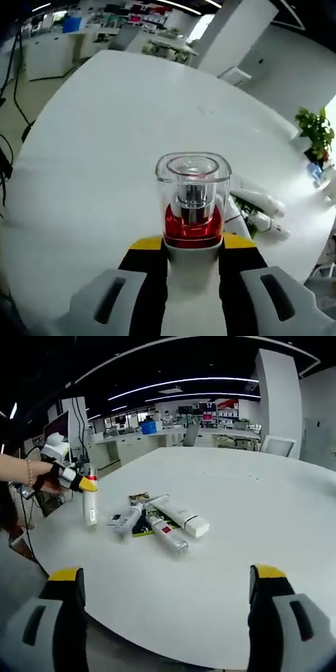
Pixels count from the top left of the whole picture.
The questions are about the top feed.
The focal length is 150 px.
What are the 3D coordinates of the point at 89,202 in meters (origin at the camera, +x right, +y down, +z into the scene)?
(-0.109, 0.046, 0.179)

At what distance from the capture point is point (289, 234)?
0.718 feet

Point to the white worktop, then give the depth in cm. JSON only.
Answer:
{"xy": [102, 139], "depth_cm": 24.6}

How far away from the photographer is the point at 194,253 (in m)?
0.079

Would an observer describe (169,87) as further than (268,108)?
No

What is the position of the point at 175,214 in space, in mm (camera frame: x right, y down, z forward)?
(4, 28, 88)

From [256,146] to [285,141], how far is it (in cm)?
47.2

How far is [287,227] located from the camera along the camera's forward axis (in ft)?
0.886

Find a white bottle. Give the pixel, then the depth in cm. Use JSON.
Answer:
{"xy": [262, 202], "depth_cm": 25.5}

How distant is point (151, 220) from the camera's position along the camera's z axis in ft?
0.638

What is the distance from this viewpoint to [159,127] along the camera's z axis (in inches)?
12.45

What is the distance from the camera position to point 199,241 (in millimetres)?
80

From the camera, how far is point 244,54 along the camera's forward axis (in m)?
1.851

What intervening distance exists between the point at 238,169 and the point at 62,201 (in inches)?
14.20

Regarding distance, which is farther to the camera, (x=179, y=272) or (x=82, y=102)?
(x=82, y=102)

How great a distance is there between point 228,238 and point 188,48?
2.801 metres

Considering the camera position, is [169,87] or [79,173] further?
[169,87]

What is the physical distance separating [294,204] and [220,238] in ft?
1.482

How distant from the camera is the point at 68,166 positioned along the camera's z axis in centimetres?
19.5
